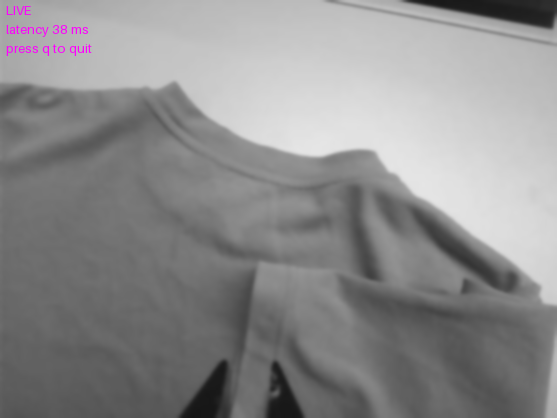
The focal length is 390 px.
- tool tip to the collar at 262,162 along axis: 20.2 centimeters
